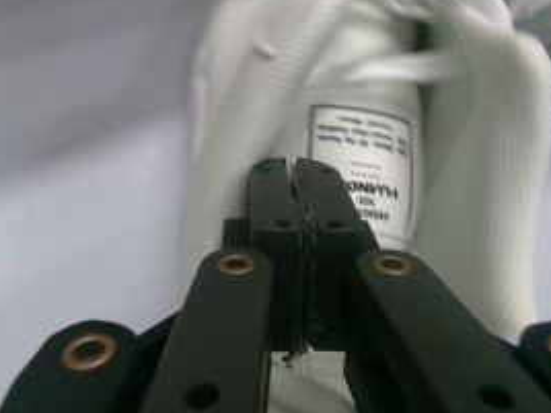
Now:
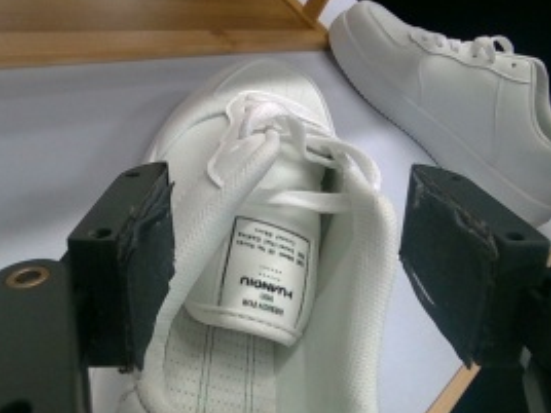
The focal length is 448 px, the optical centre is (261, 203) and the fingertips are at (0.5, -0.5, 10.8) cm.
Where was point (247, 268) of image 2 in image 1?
[337, 167]
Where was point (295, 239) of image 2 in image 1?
[391, 123]
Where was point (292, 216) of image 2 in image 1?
[384, 94]
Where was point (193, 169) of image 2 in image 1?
[242, 51]
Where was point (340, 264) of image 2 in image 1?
[456, 145]
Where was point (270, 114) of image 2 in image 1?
out of view
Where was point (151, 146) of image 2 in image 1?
[197, 45]
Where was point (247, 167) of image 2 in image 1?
[310, 23]
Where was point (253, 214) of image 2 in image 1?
[332, 99]
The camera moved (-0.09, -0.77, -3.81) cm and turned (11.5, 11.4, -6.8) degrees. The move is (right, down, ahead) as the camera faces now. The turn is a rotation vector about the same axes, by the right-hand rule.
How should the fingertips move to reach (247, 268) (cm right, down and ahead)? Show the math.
Same point in image 1: (337, 167)
Lens distortion: small
Corrected for the turn = (337, 167) rotated by (-11.5, -11.4, 6.8) degrees = (246, 261)
Parallax in y = 261 - 268 = -7 px, too small to triangulate
Depth by eye ≈ 16.9 cm
Right of the camera = (x - centre x) · depth / focal length = (247 - 261) · 16.9 / 448 = -0.5 cm
Down from the camera = (y - centre y) · depth / focal length = (268 - 203) · 16.9 / 448 = 2.5 cm
From the fingertips = (right, down, depth) - fingertips = (-0.5, 2.5, 16.9) - (0.5, -0.5, 10.8) = (-1.0, 3.0, 6.1) cm
Between the fingers? no
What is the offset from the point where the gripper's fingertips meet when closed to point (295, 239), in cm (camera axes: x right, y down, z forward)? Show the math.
Same point in image 1: (391, 123)
Lens distortion: small
Corrected for the turn = (391, 123) rotated by (-11.5, -11.4, 6.8) degrees = (300, 225)
Parallax in y = 225 - 239 = -14 px
Pixels from centre = 225 - 203 = 22 px
Depth = (focal length · move down - pixels from centre · move ahead) / parallax = (448 · (-0.77) - 22 · (-3.81)) / (-14) = (-344.96 - (-83.82)) / (-14) = -261.14 / (-14) = 18.7 cm
Right of the camera = (x - centre x) · depth / focal length = (295 - 261) · 18.7 / 448 = 1.4 cm
Down from the camera = (y - centre y) · depth / focal length = (239 - 203) · 18.7 / 448 = 1.5 cm
From the fingertips = (right, down, depth) - fingertips = (1.4, 1.5, 18.7) - (0.5, -0.5, 10.8) = (0.9, 2.0, 7.9) cm
Between the fingers? no
